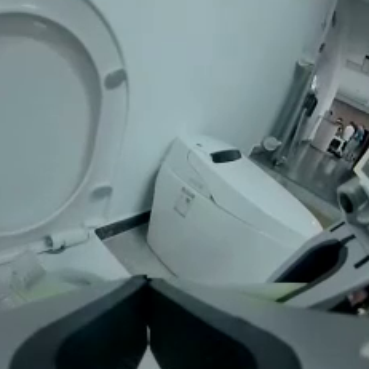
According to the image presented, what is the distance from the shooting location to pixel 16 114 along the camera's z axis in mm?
249

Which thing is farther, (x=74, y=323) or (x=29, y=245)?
(x=29, y=245)

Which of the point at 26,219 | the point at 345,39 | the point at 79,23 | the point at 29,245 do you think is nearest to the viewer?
the point at 79,23

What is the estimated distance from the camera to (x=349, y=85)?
4163 millimetres

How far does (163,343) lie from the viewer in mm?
93

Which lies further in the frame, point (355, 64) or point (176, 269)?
point (355, 64)

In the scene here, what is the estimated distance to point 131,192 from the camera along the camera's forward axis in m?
0.99

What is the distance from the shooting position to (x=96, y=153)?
1.207 ft

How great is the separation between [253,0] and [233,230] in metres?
1.01

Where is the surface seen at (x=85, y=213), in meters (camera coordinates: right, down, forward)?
(-0.180, 0.056, 0.417)

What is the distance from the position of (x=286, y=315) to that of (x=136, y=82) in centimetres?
73.6

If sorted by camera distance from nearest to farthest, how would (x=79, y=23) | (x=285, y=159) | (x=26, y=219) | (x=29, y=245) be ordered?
1. (x=79, y=23)
2. (x=26, y=219)
3. (x=29, y=245)
4. (x=285, y=159)

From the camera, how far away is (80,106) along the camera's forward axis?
0.32 meters

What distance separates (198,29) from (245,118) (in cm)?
85.1

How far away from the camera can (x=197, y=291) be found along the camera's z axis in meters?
0.10

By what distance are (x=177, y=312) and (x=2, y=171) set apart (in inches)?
12.04

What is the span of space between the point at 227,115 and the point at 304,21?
1.16 m

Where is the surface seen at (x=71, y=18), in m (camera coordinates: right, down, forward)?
(-0.135, -0.206, 0.235)

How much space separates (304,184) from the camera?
79.49 inches

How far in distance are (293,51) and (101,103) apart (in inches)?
75.16

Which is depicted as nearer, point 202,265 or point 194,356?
point 194,356

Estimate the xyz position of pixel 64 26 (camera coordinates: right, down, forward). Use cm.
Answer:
(-14.1, -19.4, 23.3)

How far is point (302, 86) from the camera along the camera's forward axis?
6.619ft
